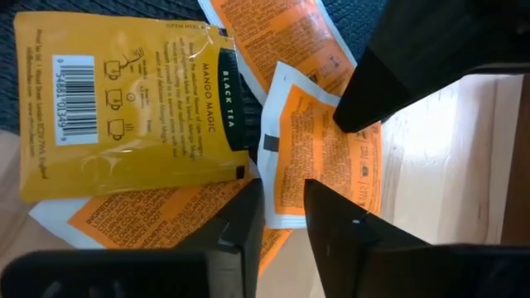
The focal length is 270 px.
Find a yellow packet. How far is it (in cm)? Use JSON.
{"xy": [124, 108], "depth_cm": 9.2}
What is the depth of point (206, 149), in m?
0.103
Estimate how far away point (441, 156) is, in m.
0.185
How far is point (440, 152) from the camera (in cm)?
18.5
